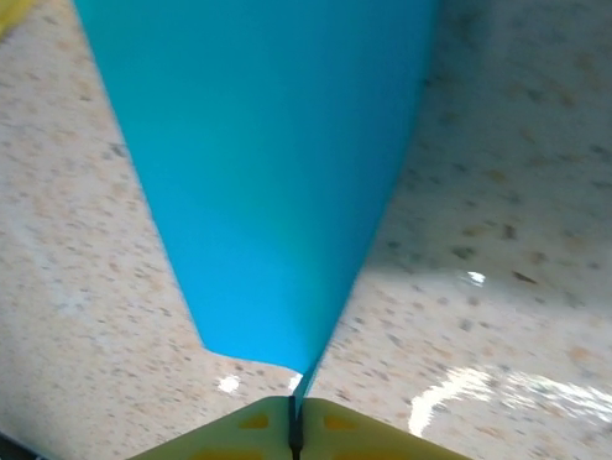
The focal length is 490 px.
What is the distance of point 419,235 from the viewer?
101 mm

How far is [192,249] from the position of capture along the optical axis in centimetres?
14.0

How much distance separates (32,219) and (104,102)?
0.269 ft

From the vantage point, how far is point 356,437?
7.2 cm

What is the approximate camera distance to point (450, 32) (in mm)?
79

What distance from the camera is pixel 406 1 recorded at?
80 millimetres

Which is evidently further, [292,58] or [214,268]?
[214,268]

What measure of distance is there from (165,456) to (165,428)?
17.6 cm

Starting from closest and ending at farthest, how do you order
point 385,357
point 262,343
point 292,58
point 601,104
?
1. point 601,104
2. point 292,58
3. point 385,357
4. point 262,343

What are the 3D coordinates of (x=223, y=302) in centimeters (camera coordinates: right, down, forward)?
(-2.5, 2.2, 14.6)

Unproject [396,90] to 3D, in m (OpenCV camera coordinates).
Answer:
(0.016, -0.025, 0.088)

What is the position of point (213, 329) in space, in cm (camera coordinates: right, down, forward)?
(-3.0, 3.3, 15.7)

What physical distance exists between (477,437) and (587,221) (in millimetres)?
66

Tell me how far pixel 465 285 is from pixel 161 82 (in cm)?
8.3

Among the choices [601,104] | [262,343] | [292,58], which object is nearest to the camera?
[601,104]

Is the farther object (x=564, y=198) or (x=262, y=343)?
(x=262, y=343)

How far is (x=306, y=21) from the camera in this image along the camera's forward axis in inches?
3.52

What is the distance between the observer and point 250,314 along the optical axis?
14.2 centimetres

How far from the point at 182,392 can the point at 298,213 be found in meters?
0.119

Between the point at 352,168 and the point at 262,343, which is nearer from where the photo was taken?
the point at 352,168

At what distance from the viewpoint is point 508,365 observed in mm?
106

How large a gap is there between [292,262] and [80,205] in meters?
0.085

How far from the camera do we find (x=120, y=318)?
189mm
